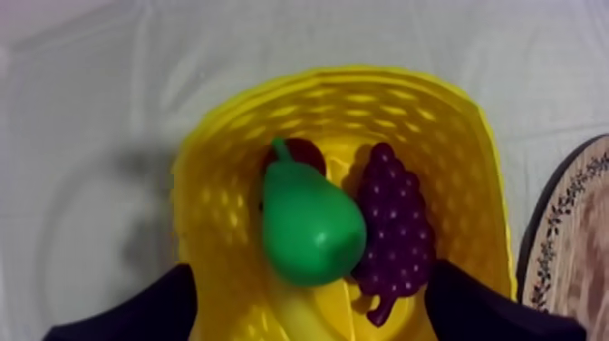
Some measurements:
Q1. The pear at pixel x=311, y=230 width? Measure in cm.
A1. 6.7cm

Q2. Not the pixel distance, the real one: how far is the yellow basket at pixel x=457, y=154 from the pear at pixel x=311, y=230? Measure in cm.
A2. 10.7cm

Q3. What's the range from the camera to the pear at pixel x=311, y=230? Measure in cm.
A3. 21.7cm

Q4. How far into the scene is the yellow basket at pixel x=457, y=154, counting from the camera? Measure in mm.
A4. 214mm

